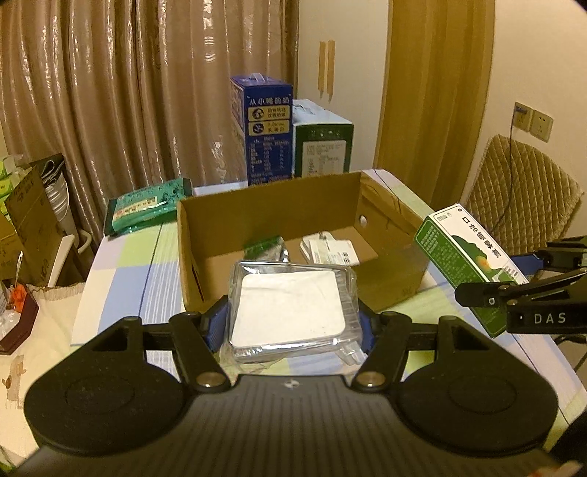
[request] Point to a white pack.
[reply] (328, 251)
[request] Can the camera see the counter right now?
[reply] yes
